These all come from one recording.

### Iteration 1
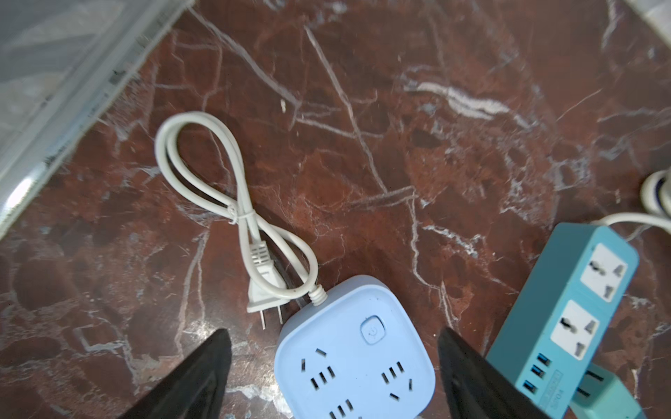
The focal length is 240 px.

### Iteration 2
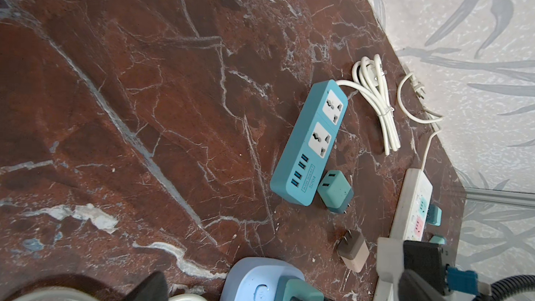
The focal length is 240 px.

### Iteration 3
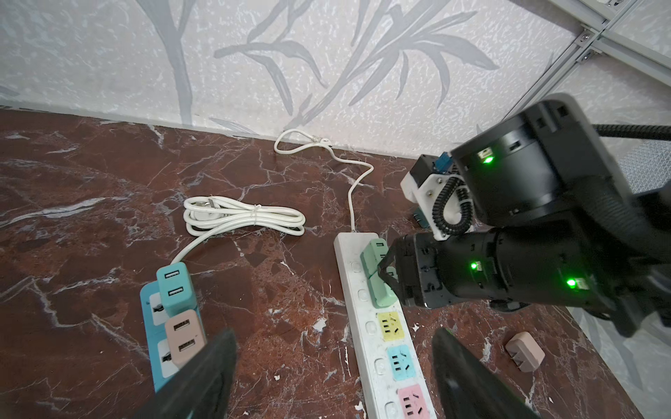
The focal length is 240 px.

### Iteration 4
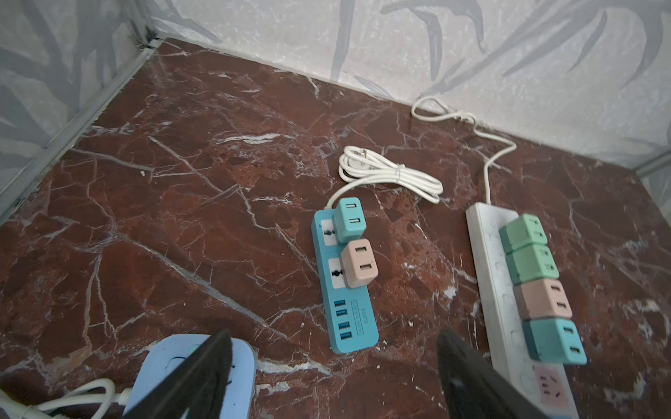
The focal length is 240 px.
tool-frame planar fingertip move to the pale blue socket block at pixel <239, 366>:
0.087 m left, then 0.136 m down.
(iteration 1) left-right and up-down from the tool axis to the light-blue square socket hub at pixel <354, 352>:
0.015 m right, then 0.071 m down.
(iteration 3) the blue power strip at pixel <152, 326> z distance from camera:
0.248 m.
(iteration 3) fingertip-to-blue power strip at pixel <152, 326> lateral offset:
0.190 m left.
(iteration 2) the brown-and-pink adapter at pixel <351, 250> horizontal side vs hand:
Right.
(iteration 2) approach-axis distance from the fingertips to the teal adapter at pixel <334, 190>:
0.216 m.
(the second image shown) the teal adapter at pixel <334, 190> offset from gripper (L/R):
0.076 m right.
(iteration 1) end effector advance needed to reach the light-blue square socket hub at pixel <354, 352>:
0.044 m.
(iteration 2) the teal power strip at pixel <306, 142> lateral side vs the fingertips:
Right.
